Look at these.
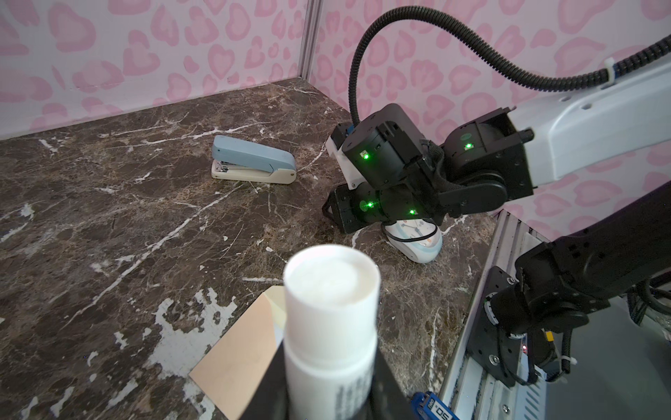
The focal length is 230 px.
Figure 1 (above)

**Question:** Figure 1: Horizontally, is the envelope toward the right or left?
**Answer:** Left.

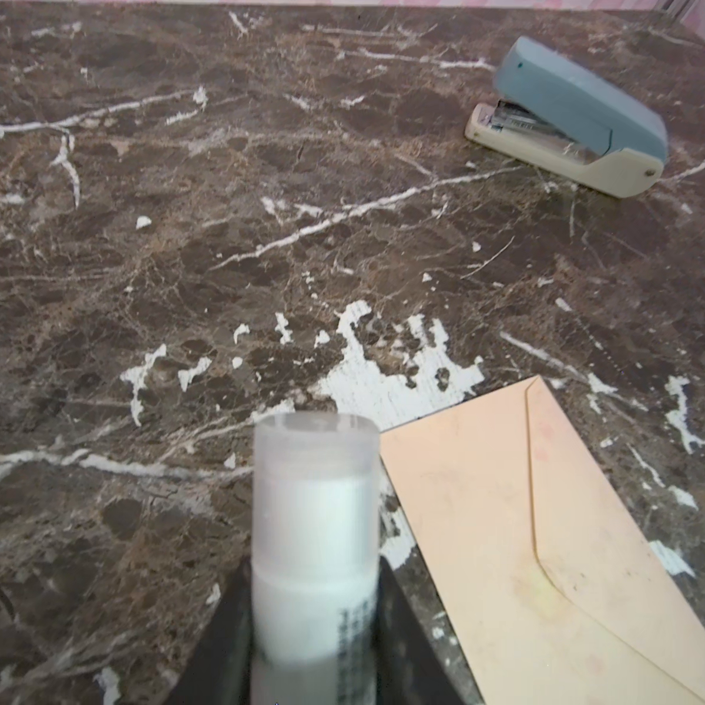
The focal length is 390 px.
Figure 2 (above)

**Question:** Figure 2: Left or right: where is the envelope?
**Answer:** Right.

